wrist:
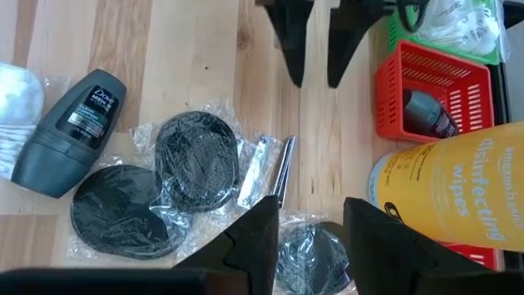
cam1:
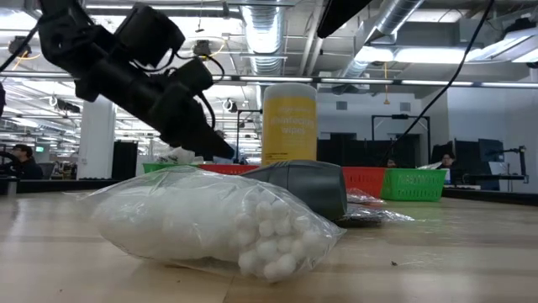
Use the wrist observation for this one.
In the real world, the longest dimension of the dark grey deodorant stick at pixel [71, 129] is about 107 mm.
